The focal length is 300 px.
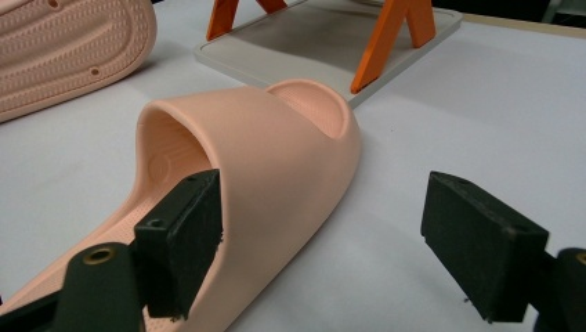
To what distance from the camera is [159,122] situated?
6.56 inches

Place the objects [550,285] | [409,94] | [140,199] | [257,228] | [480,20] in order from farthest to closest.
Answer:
[480,20], [409,94], [140,199], [257,228], [550,285]

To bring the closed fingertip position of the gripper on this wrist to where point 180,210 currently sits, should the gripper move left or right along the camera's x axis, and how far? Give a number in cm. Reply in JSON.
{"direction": "left", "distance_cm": 3.6}

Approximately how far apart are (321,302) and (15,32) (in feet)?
1.266

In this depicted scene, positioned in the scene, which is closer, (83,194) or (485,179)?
(485,179)

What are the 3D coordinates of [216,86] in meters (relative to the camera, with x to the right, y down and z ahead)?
(-0.083, -0.087, 0.328)

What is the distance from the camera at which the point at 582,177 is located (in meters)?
0.186

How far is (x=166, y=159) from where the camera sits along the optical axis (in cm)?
18.4

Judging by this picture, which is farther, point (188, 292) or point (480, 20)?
point (480, 20)

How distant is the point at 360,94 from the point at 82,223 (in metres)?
0.240

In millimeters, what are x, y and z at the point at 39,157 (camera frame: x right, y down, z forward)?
(-235, -8, 277)

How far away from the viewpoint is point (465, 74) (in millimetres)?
288

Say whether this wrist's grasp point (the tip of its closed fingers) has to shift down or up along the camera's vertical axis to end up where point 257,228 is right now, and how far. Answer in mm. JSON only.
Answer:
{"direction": "down", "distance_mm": 22}

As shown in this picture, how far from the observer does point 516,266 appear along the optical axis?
66 mm

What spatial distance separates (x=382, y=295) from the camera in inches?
5.99

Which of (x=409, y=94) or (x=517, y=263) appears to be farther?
(x=409, y=94)

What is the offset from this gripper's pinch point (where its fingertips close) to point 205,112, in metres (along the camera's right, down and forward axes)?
(-0.051, -0.032, 0.032)

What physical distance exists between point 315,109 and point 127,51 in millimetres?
259

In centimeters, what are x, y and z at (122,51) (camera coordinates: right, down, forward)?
(-19.6, -13.1, 34.4)

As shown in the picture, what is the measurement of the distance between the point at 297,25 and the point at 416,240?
0.335 m

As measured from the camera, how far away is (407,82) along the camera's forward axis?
290 mm

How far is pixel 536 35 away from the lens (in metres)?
0.327

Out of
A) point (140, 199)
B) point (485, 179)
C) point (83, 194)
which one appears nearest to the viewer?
point (140, 199)

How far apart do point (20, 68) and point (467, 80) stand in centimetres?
45.3

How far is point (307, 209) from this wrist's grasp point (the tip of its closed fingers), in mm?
52

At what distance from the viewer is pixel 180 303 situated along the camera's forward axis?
0.225 ft

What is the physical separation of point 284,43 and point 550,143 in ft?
0.928
